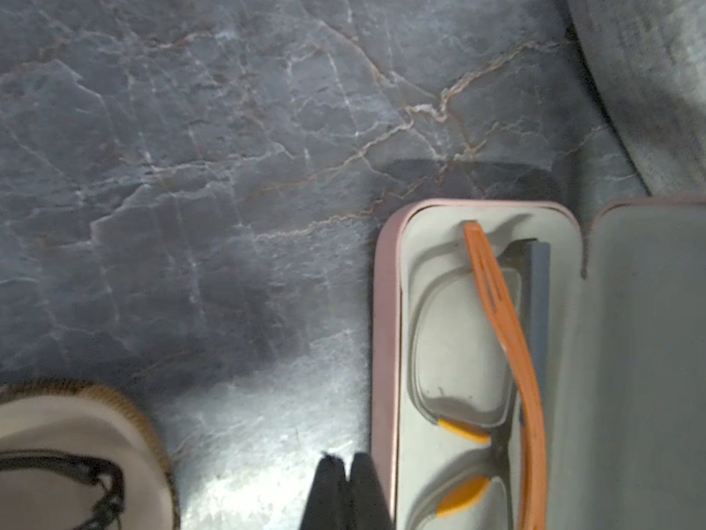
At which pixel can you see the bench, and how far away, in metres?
[66, 114], 0.094 metres

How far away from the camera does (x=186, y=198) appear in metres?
0.106

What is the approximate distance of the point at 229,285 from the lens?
11.3 cm

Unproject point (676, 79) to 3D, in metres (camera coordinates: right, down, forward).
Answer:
(0.077, -0.042, 0.099)

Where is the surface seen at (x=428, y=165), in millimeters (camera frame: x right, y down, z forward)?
(24, -30, 129)

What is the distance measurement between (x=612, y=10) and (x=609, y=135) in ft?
0.187

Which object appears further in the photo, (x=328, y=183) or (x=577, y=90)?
(x=577, y=90)

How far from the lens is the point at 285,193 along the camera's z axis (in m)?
0.115

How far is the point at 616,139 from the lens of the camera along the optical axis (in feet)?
0.501

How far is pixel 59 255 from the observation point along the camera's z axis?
3.85 inches

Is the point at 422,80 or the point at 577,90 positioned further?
the point at 577,90

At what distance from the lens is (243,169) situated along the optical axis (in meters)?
0.110

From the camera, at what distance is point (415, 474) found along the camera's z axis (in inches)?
5.40

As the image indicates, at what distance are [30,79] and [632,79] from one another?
0.154 metres

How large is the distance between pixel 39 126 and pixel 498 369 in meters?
0.148

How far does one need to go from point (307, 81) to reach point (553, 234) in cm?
8.4

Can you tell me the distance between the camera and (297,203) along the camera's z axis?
0.381 feet

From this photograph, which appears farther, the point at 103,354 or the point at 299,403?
the point at 299,403
